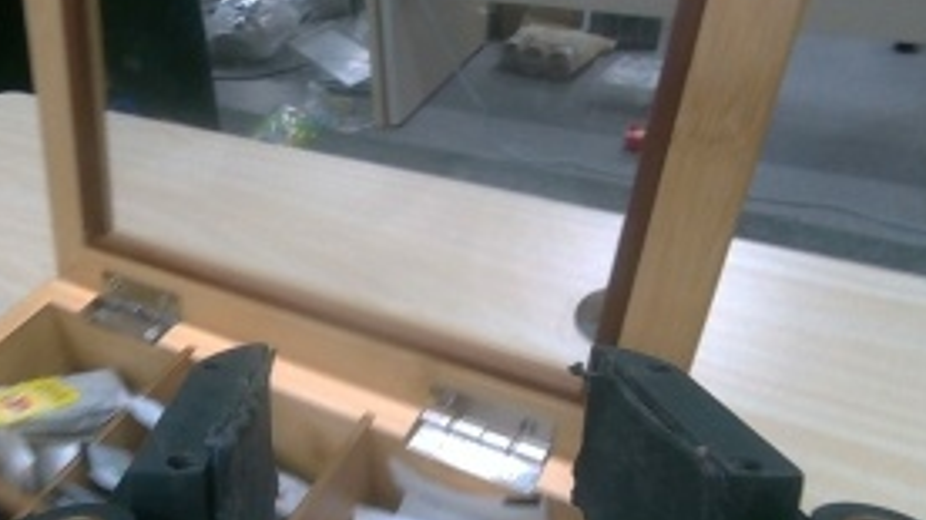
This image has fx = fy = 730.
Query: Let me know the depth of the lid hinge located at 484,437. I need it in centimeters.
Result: The lid hinge located at 484,437 sits about 20.9 cm away.
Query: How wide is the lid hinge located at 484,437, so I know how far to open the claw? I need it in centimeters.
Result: It measures about 2.1 cm.
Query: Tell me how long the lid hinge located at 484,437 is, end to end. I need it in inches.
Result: around 1.5 in
